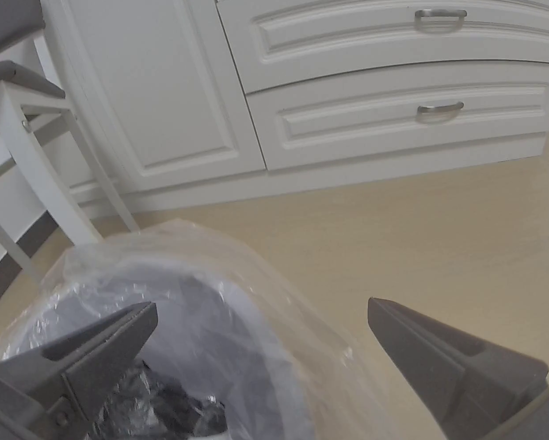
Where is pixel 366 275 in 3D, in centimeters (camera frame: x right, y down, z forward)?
(15.2, 9.3, 36.7)

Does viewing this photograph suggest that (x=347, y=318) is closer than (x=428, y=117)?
Yes

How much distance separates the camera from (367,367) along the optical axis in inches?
10.45

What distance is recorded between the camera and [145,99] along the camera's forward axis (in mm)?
422

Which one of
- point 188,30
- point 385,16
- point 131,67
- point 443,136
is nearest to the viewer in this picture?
point 385,16

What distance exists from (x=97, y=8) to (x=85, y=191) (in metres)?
0.59

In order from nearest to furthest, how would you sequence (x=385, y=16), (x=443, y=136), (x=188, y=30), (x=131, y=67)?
1. (x=385, y=16)
2. (x=188, y=30)
3. (x=131, y=67)
4. (x=443, y=136)

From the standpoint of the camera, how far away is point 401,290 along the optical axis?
32.9cm

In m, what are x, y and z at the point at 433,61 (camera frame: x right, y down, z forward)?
(0.312, -0.287, 0.322)

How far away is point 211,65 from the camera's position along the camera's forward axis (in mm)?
371

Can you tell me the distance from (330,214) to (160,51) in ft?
1.64

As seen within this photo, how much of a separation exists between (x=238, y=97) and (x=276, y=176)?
0.686 feet

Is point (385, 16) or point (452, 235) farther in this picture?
point (452, 235)

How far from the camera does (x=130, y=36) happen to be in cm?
32.2

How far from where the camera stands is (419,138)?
1.440 ft

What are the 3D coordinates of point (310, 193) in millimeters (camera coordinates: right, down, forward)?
(91, -65, 564)

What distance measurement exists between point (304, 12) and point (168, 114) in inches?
14.01

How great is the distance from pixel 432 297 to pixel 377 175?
1.029 ft

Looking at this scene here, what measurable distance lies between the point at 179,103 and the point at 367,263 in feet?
1.61

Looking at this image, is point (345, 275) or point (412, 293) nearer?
point (412, 293)

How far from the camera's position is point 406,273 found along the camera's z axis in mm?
346

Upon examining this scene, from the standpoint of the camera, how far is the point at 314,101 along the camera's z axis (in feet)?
1.35

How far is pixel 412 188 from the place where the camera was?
485 mm
